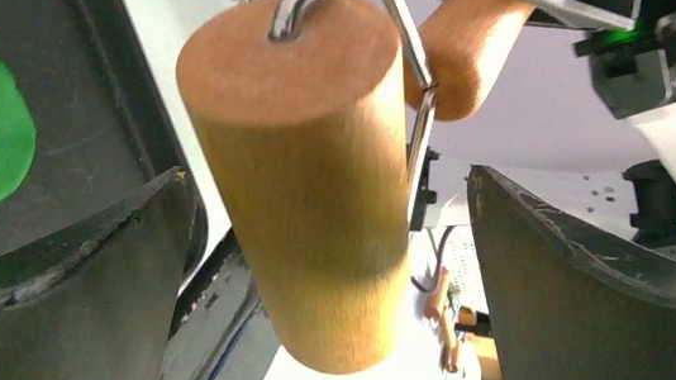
<question>If the wrist camera were aimed at the brown handle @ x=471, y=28, which way should it pan to aim at the wooden roller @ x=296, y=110, left or right?</question>
<answer>left</answer>
<question>Suppose a cable pulls the wooden roller and the brown handle toward the lens at the same speed. Does the brown handle arrive first?</question>
<answer>no</answer>
<question>Suppose the image is mirrored across its vertical midline. Is the brown handle then left or right of centre?</question>
<answer>left</answer>
<question>If the screen darkens row by row starting at the bottom, which of the wooden roller or the brown handle goes dark first?</question>
<answer>the wooden roller</answer>
